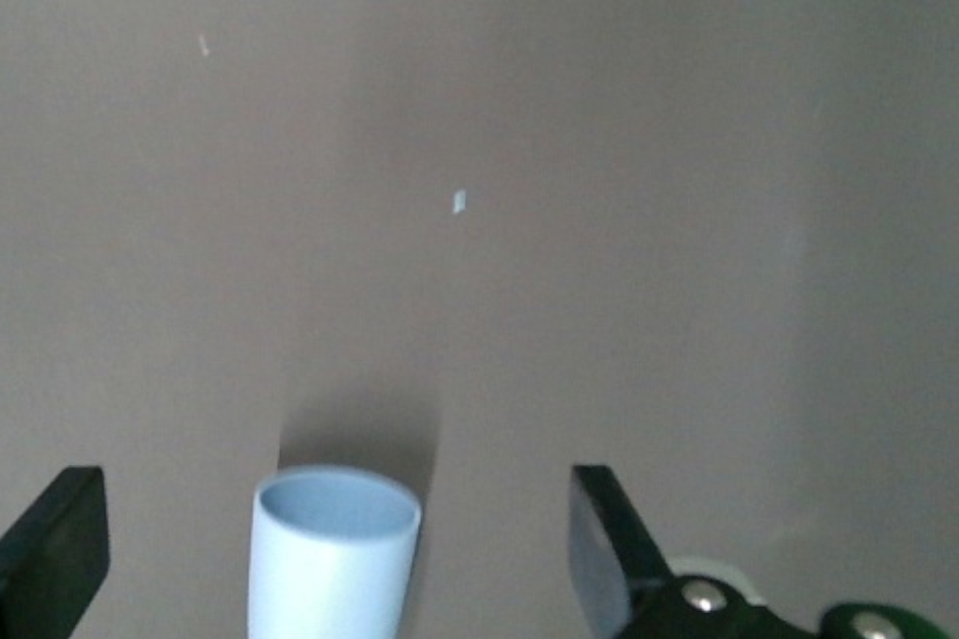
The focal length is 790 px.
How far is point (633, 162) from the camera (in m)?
0.44
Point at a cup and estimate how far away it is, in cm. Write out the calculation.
Position in the image: (349, 609)
Opposite edges: (248, 580), (405, 590)
Span in the image = √((405 − 248)² + (590 − 580)²) = 157 px
Actual span ≈ 7.2 cm
Distance from the camera = focal length × actual span ÷ span in the image = 790 × 7.2 ÷ 157 = 36.2 cm
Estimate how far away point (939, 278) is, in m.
0.46
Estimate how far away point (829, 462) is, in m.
0.45
